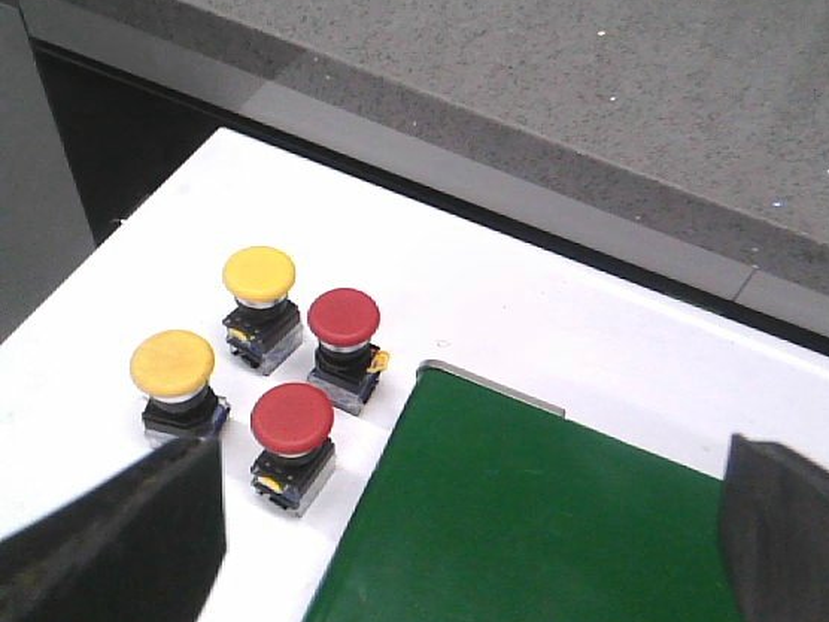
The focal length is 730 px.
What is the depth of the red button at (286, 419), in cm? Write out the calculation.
Real span ≈ 3.7 cm
Endpoints: (251, 419), (333, 419)
Span in the image = 333 − 251 = 82 px
Distance = focal length × real span ÷ span in the image = 730 × 3.7 ÷ 82 = 32.9 cm
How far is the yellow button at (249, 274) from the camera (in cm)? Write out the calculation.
Real span ≈ 3.6 cm
Endpoints: (224, 274), (294, 274)
Span in the image = 294 − 224 = 70 px
Distance = focal length × real span ÷ span in the image = 730 × 3.6 ÷ 70 = 37.5 cm
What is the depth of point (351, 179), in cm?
55.8
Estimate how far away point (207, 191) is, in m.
0.525
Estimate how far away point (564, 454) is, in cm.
36.5
